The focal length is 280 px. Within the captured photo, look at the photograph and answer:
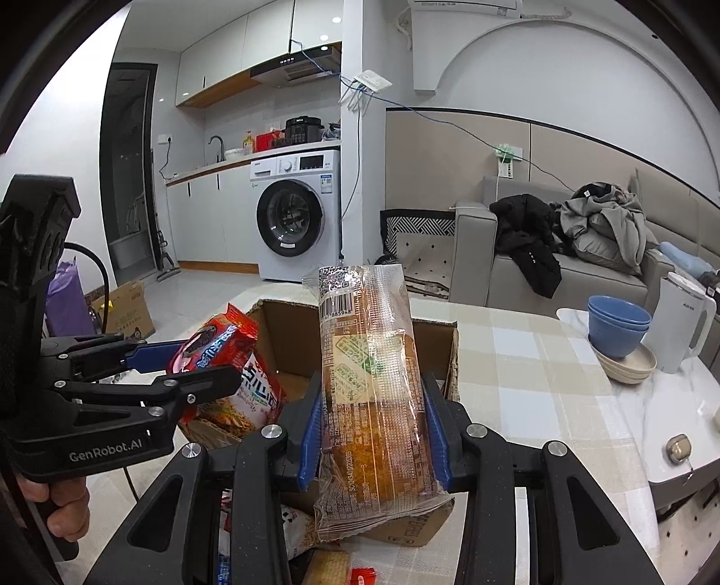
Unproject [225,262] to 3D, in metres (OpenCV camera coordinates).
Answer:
(-1.247, -0.430, 2.084)

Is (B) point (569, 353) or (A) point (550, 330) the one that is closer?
(B) point (569, 353)

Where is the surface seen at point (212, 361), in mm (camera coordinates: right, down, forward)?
(-91, 27, 137)

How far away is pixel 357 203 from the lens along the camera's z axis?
1.48 meters

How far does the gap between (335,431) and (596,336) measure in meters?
0.58

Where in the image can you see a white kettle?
(683, 323)

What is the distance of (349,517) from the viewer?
83mm

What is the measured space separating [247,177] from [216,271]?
3.059 feet

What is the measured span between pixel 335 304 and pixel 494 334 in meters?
0.35

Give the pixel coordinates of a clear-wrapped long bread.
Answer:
(369, 382)

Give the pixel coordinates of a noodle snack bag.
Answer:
(256, 400)

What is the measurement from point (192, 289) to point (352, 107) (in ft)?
5.67

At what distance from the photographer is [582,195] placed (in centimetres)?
123.8

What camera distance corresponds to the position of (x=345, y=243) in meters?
1.59

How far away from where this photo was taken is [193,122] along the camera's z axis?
1.95 metres

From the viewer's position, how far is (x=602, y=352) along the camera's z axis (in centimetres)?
41.1

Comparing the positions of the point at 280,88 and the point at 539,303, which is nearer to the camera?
the point at 539,303

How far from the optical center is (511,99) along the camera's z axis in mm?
1359

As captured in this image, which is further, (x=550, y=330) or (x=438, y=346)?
(x=550, y=330)

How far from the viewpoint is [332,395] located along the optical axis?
0.322 feet
